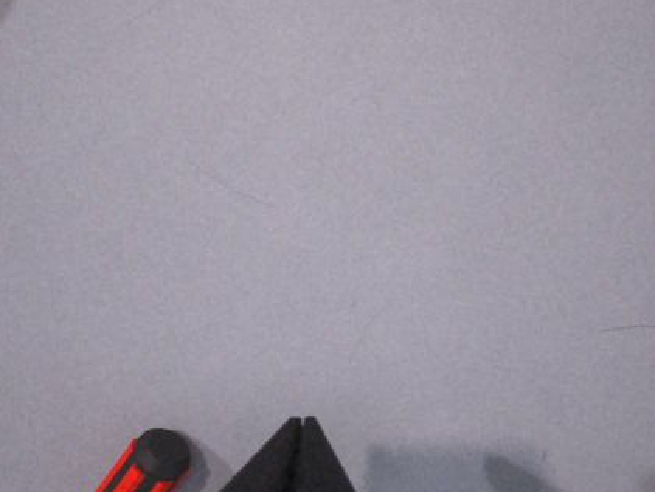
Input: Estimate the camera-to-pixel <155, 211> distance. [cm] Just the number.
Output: 15.0
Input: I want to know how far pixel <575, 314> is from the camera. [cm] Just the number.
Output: 15.0
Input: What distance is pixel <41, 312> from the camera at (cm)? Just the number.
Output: 16.0
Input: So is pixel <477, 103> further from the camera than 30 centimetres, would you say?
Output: no
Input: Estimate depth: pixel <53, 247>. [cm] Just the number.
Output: 15.5
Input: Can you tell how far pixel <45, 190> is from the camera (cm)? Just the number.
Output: 15.0
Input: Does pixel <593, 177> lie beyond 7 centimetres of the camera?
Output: yes
